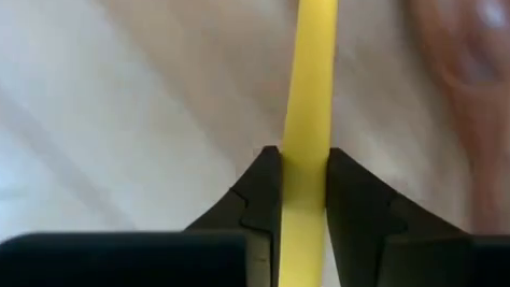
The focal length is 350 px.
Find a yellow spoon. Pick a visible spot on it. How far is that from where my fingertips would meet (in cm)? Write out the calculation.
Where the fingertips would meet: pixel (304, 162), depth ≈ 10.9 cm
Yellow spoon: pixel (311, 156), depth ≈ 9.5 cm
Forward = object depth - fingertip depth = 9.5 - 10.9 = -1.4 cm
Right of the fingertips ≈ 0.0 cm
Down from the fingertips ≈ -0.4 cm
Distance = √(forward² + right² + down²) = √((-1.4)² + 0.0² + (-0.4)²) = 1.5 cm
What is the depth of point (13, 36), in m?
0.10
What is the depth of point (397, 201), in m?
0.07
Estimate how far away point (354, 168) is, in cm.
8.8
